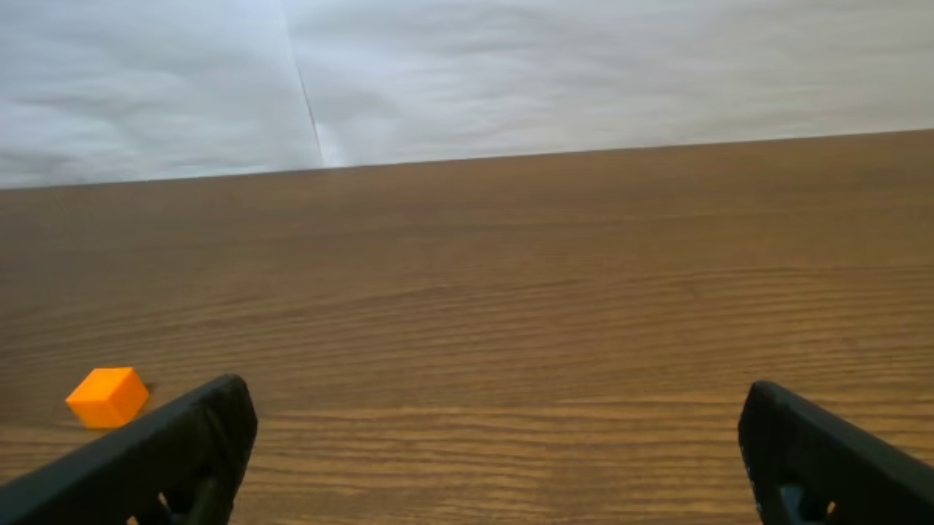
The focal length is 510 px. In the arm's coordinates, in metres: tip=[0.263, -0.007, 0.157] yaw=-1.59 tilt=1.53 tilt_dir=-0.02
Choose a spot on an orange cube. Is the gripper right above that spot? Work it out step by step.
Orange cube: at (109, 398)
Going straight down, the gripper lands: below the image
Error right in the image: about -0.250 m
Error up in the image: about 0.145 m
Image right, in the arm's axes = (cos(yaw), sin(yaw)) = (cos(-1.59), sin(-1.59)) = (-0.019, -1.000)
Image up, in the arm's axes = (-sin(yaw), cos(yaw)) = (1.000, -0.019)
Move = error right * image right + error up * image up = -0.250 * (-0.019, -1.000) + 0.145 * (1.000, -0.019) = (0.150, 0.247) m
Goal = tip + move = (0.263, -0.007) + (0.150, 0.247) = (0.413, 0.240) m
Length of the move = sqrt(0.150^2 + 0.247^2) = 0.289 m
Lined up (within 0.02 m)? 0.289 >= 0.02, so no
